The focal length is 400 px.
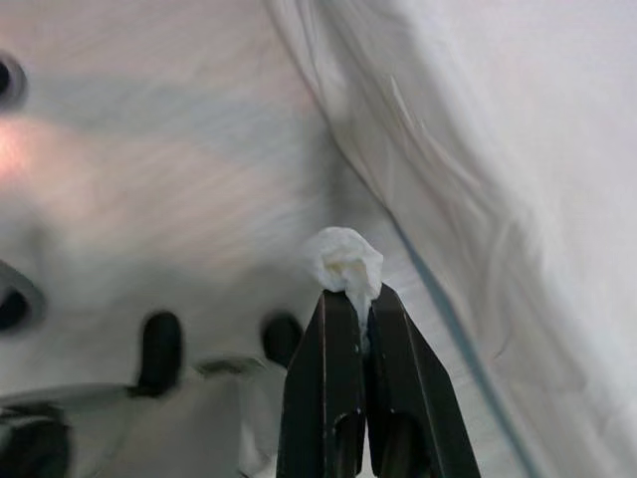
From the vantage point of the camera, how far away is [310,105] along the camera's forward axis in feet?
2.28

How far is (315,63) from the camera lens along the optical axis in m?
0.55

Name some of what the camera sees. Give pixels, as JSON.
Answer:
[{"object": "crumpled tissue", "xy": [343, 260]}]

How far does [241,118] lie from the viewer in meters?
0.71

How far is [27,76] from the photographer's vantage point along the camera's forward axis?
0.76 metres

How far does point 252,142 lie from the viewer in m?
0.70

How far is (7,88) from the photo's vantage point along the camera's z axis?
75.0 cm
